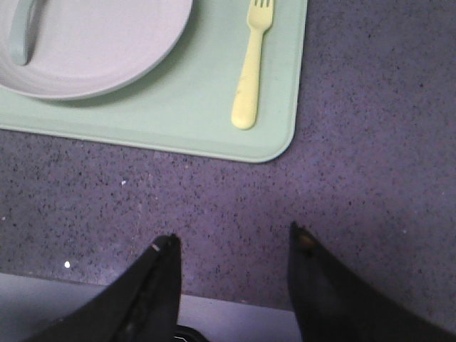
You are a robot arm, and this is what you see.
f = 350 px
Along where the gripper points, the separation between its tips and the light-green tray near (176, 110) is 224 millimetres.
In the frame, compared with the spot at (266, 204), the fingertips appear lower.
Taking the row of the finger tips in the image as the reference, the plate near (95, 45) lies above it.
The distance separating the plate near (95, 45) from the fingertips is 303 millimetres.
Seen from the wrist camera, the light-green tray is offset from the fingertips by 51 millimetres to the left.
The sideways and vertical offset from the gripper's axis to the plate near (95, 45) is 133 millimetres to the left and 56 millimetres up.
